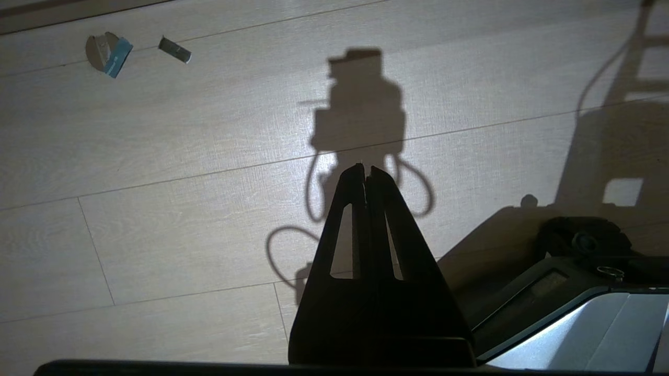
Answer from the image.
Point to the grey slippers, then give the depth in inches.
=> I can't find the grey slippers in this picture.
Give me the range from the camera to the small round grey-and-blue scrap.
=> ~19.5 in
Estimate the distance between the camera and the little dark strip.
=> ~19.4 in
